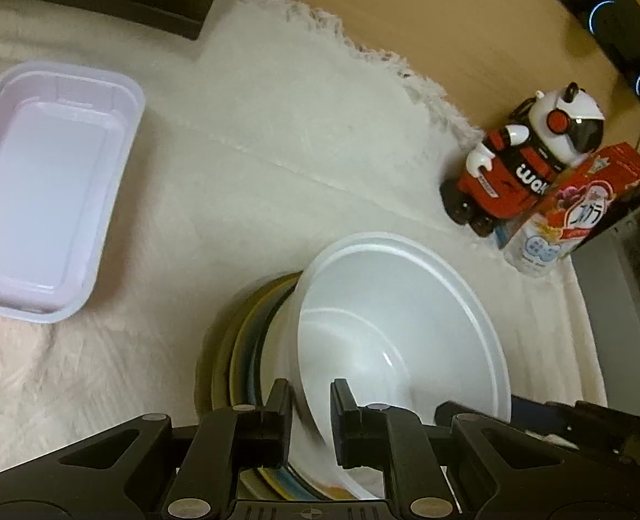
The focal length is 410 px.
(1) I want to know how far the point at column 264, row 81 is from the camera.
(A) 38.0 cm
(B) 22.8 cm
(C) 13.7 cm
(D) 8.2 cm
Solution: A
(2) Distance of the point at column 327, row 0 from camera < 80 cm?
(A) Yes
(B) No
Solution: A
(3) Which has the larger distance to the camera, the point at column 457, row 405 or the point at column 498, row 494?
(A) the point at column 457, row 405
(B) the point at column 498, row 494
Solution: A
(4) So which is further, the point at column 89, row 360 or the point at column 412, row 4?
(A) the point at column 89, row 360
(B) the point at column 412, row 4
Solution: B
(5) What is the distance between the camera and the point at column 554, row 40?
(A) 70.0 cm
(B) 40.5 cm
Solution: B
